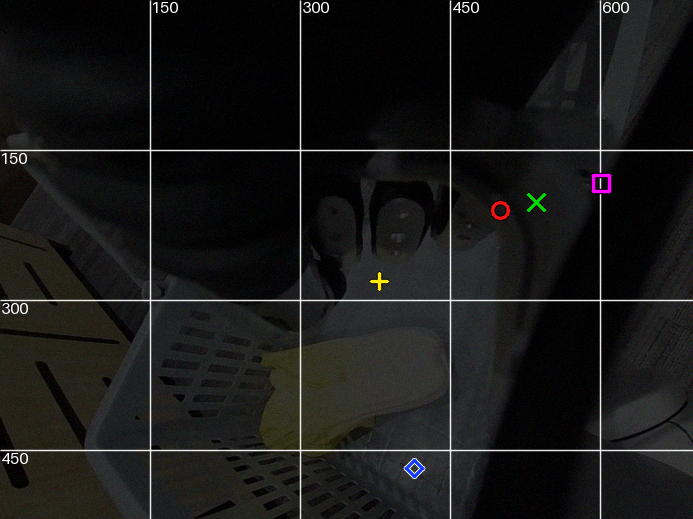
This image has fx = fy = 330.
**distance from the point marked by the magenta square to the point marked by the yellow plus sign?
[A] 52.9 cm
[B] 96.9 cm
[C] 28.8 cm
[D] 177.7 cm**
C

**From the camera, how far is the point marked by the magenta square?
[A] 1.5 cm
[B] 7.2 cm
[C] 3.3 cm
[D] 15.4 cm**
B

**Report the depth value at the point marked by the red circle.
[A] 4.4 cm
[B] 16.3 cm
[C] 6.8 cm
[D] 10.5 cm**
C

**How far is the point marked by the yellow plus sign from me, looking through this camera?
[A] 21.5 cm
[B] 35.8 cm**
B

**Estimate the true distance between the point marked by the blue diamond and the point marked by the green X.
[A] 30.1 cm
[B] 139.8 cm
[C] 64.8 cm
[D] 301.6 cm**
A

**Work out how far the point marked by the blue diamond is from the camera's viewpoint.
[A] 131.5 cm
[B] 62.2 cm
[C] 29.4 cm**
C

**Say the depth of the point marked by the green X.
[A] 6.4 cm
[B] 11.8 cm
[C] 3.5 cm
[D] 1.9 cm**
A

